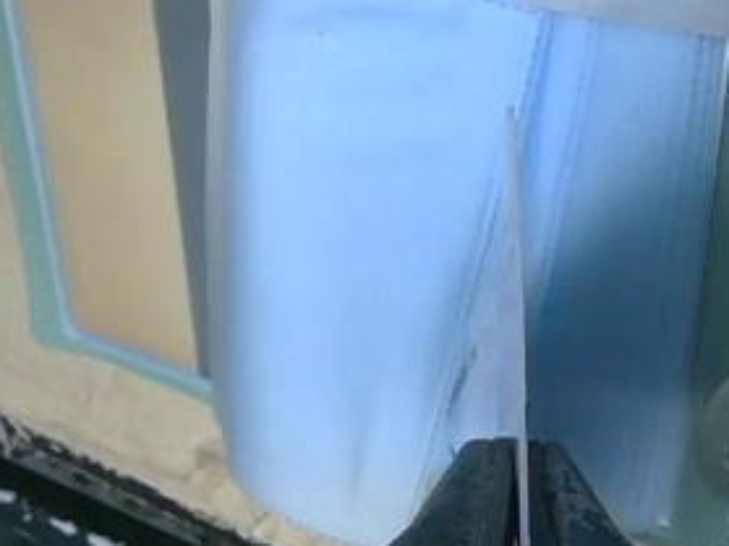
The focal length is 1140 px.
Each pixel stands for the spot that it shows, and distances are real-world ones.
Estimate the distance that separates the spot at pixel <184, 492> and the spot at pixel <354, 220>.
roughly 4.0 inches

Estimate the distance that separates the spot at pixel <576, 432> and the spot at pixel <30, 236>.
roughly 5.1 inches

Estimate the distance that separates the spot at pixel <275, 380> and the spot at pixel <19, 521>.
roughly 5.0 inches

am i right that the spot at pixel <11, 521> is further from camera than the spot at pixel <576, 432>
Yes.

Need to know the nearer one: the spot at pixel <354, 220> or the spot at pixel <30, 236>.
The spot at pixel <354, 220>, it seems.

Measured from the camera, is the spot at pixel <19, 521> farther than the spot at pixel <275, 380>?
Yes.

Find the depth of the spot at pixel <184, 492>.
10.2 inches or so.

